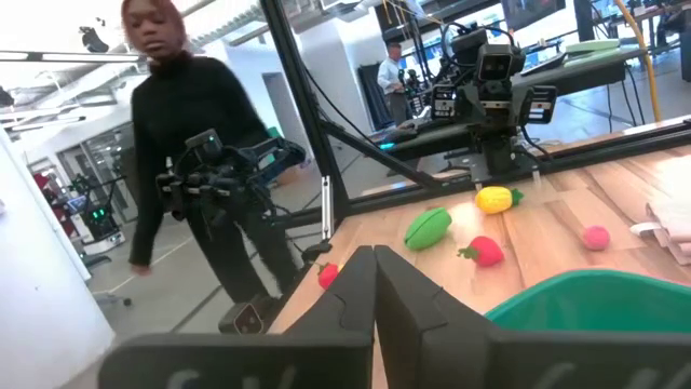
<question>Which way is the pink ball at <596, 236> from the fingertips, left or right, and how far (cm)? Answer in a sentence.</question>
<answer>Measured left/right from the fingertips, the pink ball at <596, 236> sits 28.8 cm right.</answer>
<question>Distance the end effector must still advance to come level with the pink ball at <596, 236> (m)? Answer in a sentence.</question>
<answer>The along-axis distance from the fingertips to the pink ball at <596, 236> works out to 0.271 m.</answer>
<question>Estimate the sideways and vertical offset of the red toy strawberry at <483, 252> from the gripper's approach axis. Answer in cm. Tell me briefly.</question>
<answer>Move 17.0 cm right and 17.0 cm down.</answer>
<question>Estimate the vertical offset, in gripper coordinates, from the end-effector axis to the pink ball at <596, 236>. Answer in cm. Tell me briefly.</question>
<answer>Move the gripper 13.1 cm down.</answer>
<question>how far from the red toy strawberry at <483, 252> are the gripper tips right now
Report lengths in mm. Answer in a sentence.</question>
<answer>Measured from the fingertips, the red toy strawberry at <483, 252> is 385 mm away.</answer>
